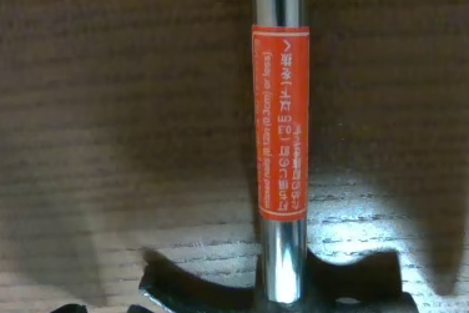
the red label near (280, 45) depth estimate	67 millimetres
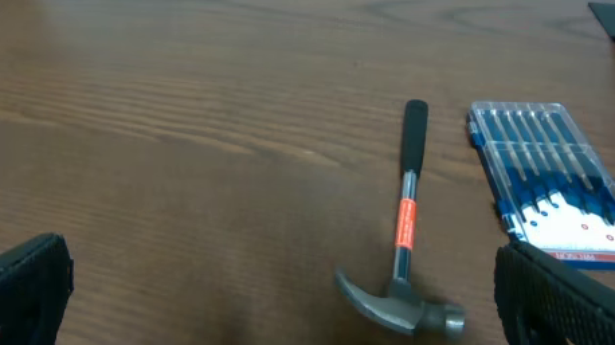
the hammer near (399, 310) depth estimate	211 millimetres
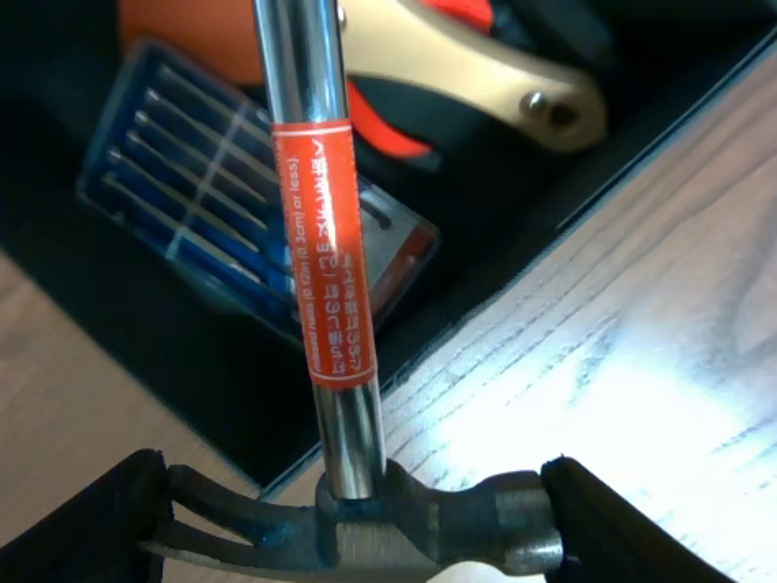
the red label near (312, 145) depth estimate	68 millimetres
